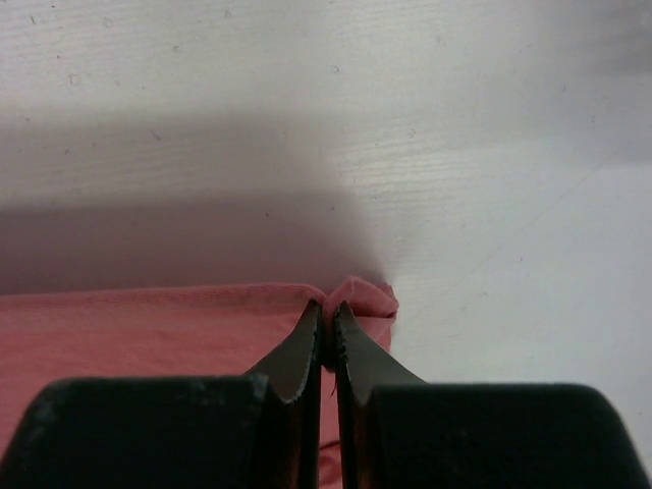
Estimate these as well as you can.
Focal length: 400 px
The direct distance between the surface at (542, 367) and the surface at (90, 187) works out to 0.318 m.
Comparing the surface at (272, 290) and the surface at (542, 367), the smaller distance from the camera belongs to the surface at (272, 290).
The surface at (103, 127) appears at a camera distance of 0.185 m.
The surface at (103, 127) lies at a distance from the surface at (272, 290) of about 0.110 m.
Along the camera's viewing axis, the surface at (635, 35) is 0.185 m out.
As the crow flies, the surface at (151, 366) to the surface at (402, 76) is 0.214 m.
